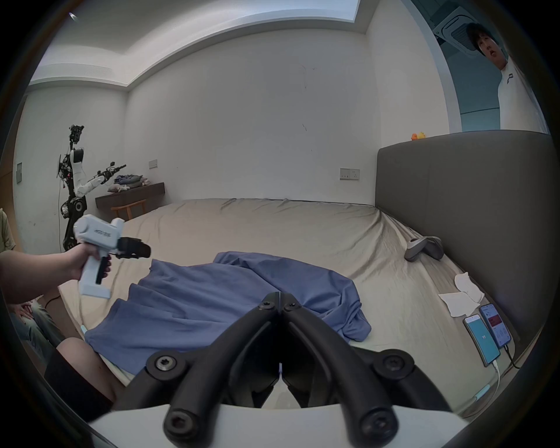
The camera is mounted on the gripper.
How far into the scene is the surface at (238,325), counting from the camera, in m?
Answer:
Roughly 0.070 m from the viewpoint.
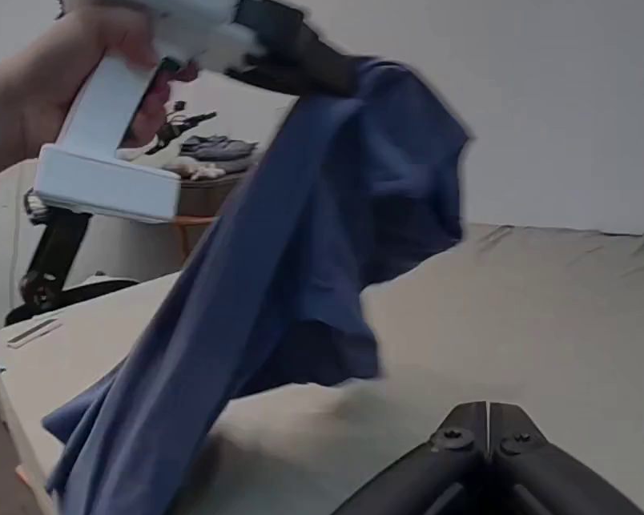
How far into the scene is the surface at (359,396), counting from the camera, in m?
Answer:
Roughly 0.627 m from the viewpoint.
